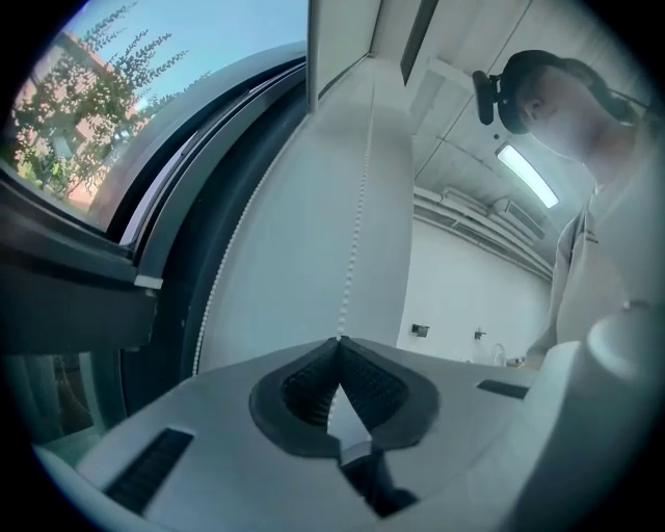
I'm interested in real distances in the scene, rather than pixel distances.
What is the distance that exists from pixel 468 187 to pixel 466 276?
119.1 centimetres

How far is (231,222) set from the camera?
16.7 cm

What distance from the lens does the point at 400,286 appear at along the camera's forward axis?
176mm

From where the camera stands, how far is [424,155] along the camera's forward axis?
4.446 feet

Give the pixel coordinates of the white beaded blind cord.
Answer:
(361, 209)

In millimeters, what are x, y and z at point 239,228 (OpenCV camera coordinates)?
(-119, -46, 179)

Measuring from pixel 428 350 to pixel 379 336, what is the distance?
1.94m

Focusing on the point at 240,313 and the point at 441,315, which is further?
the point at 441,315

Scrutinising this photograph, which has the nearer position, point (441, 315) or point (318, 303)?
point (318, 303)

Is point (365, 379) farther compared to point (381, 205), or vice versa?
point (381, 205)

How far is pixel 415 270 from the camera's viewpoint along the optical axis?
175.9 cm

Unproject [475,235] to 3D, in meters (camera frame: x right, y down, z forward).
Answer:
(2.123, -0.435, 1.851)

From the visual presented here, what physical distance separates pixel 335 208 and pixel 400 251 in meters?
0.10

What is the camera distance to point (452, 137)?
1.05m

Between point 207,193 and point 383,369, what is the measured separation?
0.24 m

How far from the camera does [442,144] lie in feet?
3.83

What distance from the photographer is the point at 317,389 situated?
0.247 feet

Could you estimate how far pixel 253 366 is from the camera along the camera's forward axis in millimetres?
66
